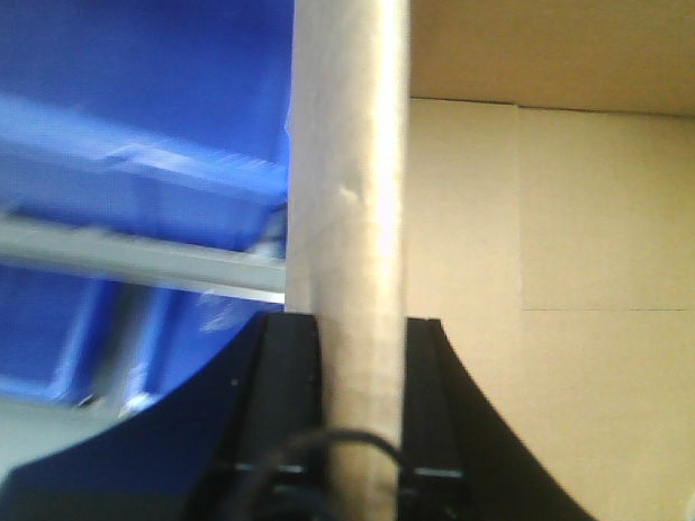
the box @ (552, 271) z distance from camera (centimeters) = 34
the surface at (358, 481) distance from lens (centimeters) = 8
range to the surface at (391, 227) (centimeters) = 9
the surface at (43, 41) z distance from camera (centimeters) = 55
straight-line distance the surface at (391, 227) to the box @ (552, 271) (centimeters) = 27
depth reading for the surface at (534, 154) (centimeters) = 34
